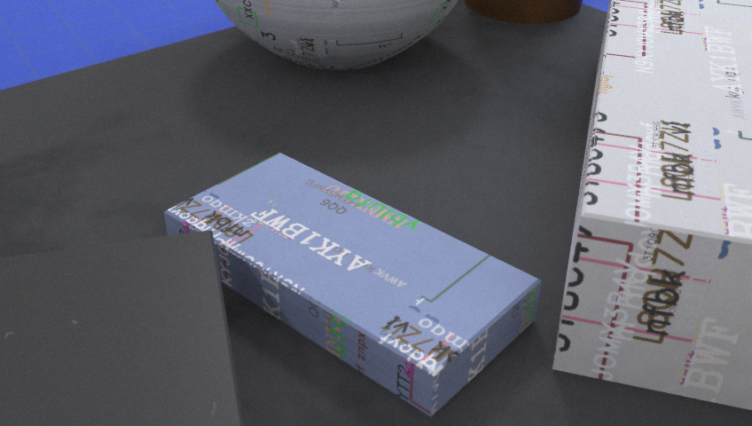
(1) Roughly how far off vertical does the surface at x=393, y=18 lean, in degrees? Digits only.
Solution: 19
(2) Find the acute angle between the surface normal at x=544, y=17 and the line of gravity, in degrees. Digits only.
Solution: 83
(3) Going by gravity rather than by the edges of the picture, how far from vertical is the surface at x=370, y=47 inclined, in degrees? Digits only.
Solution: 40
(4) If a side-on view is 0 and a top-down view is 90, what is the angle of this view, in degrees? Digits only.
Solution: 34
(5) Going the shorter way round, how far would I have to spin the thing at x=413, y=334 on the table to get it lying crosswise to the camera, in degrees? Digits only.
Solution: 41
